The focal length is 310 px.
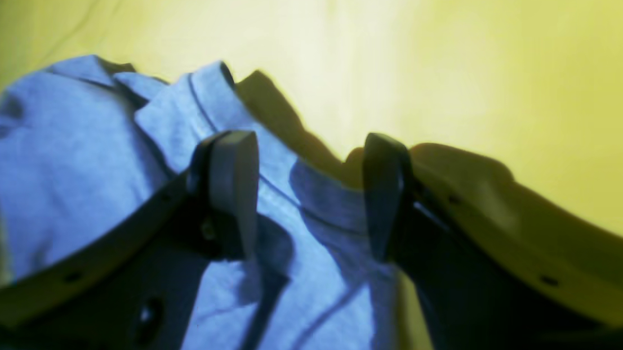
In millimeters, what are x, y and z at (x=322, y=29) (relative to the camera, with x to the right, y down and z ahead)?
(6, -75, 156)

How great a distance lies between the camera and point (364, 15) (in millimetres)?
145

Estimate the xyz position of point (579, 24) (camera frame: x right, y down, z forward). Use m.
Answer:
(0.091, -0.051, 0.104)

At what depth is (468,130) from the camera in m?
0.120

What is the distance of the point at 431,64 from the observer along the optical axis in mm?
128

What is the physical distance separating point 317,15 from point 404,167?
11.1 cm

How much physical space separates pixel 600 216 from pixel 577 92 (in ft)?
0.136

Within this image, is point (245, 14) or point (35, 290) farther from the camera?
point (245, 14)

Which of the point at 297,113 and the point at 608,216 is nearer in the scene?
the point at 608,216

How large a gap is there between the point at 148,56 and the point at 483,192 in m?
0.245

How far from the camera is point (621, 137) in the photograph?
9.7 centimetres

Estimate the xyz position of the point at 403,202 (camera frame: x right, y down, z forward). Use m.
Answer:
(0.025, 0.007, 0.084)

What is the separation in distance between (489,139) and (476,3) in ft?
0.180

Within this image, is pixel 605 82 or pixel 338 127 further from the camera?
pixel 338 127

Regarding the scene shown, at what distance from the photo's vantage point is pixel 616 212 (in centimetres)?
9.7

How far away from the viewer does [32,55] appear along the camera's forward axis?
381 millimetres

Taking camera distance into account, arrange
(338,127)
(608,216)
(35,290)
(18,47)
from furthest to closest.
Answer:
(18,47), (338,127), (608,216), (35,290)

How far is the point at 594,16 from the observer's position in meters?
0.102

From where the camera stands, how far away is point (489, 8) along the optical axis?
0.118 m

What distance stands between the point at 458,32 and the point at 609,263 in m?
0.095

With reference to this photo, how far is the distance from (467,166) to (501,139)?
0.049ft

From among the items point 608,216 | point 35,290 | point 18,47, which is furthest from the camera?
point 18,47

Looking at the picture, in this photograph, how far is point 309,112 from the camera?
158 mm
